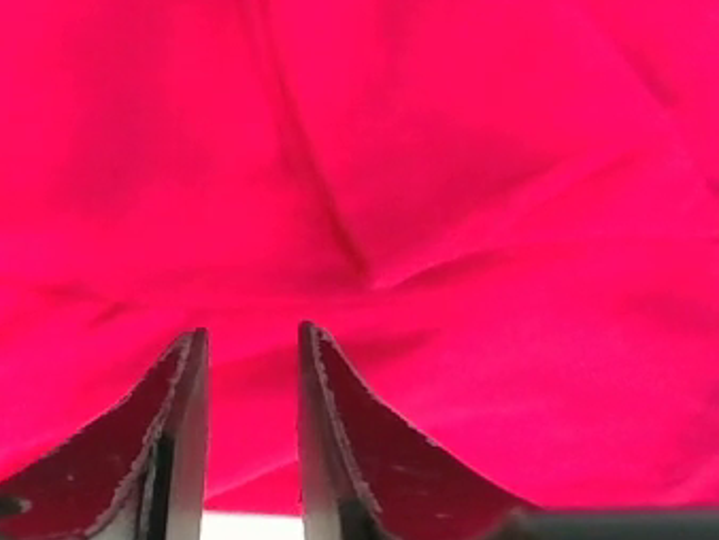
Checking: how far is the spot at [126, 69] from my camera right now? About 0.163 m
Give me the range from the camera to the spot at [56, 485]. About 0.078 m
Let me know the depth of the spot at [309, 339]. About 0.141 m
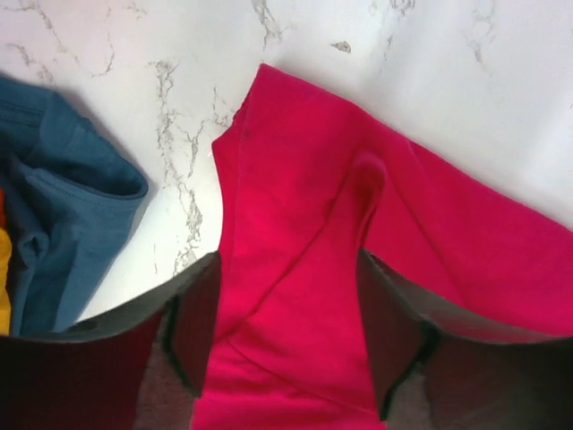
Checking: how far is the spot at [493, 286] from my camera right now? About 0.213 m
Give me the range from the camera to the spot at [144, 391]. About 0.068 m
Let me know the depth of the spot at [449, 165]. About 0.202 m
